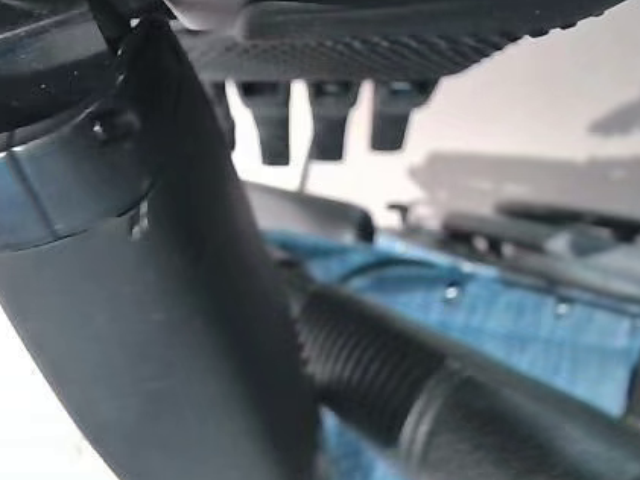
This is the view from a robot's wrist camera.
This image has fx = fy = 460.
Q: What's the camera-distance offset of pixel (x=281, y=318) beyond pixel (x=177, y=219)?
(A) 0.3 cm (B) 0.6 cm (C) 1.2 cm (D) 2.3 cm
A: D
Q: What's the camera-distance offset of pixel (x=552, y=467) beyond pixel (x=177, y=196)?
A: 2.2 cm
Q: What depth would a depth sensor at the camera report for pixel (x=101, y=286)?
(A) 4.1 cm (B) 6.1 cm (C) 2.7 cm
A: B
